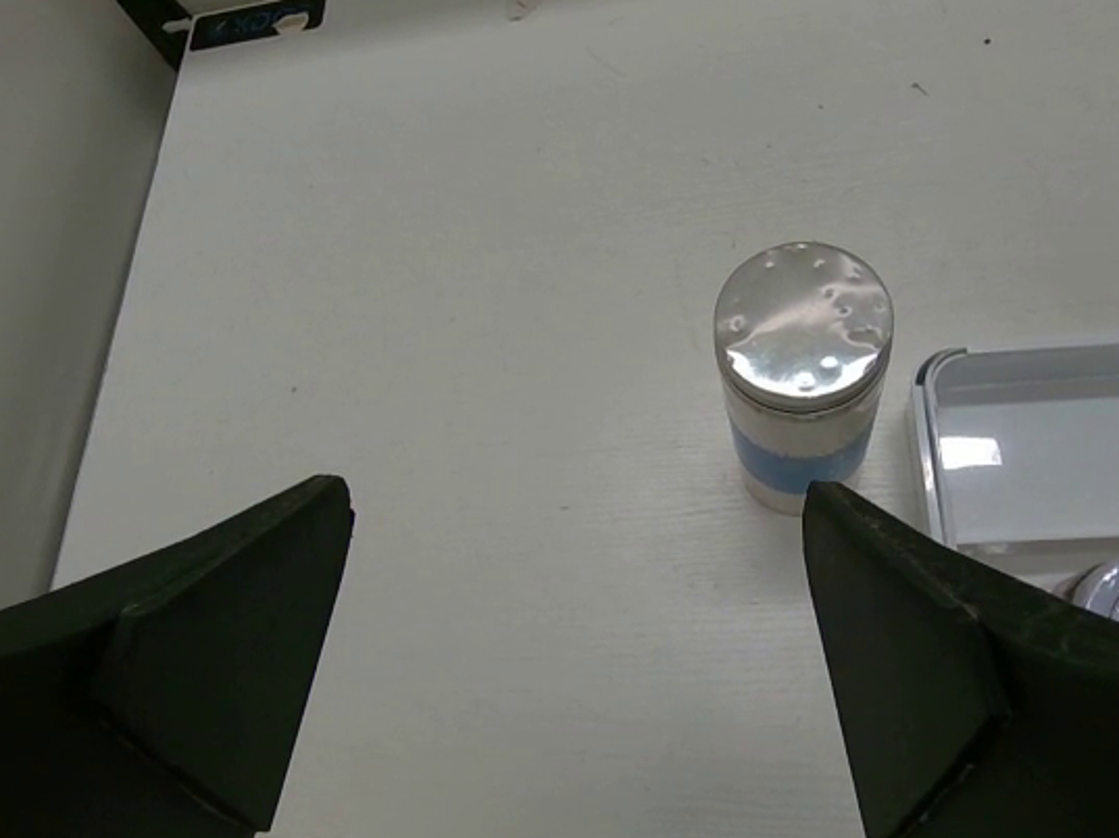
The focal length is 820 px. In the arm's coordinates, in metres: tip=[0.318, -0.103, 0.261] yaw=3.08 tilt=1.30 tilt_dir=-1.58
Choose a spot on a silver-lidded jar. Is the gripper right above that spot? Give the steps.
Silver-lidded jar: pixel (805, 313)
Where the gripper would land: (688, 657)
Error right in the image ≈ 0.054 m
Error up in the image ≈ 0.088 m
Image right, in the arm's axes = (cos(yaw), sin(yaw)) = (cos(3.08), sin(3.08)) = (-0.998, 0.062)
Image up, in the arm's axes = (-sin(yaw), cos(yaw)) = (-0.062, -0.998)
Move = error right × image right + error up × image up = 0.054 × (-0.998, 0.062) + 0.088 × (-0.062, -0.998) = (-0.059, -0.084) m
Target = tip + move = (0.318, -0.103) + (-0.059, -0.084) = (0.259, -0.187) m
Distance to move = √((-0.059)² + (-0.084)²) = 0.103 m
Lined up (within 0.02 m)? 0.103 ≥ 0.02, so no
